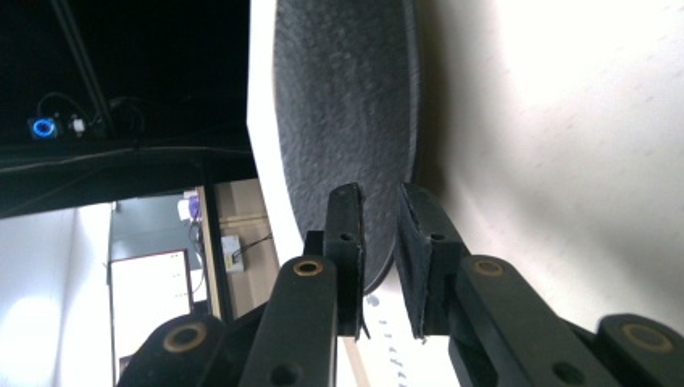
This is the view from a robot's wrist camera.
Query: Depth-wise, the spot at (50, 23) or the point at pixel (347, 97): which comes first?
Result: The point at pixel (347, 97).
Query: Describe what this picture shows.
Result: A dark two-fingered gripper is held near a flat, dark grey object with a rounded end on a pale surface, with part of a room visible on the left.
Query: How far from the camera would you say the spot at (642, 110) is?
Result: 73 millimetres.
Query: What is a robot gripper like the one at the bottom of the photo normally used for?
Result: It is used for grasping and moving objects.
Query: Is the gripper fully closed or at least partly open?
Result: Partly open
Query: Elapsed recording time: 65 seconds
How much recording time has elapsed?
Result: 65 seconds
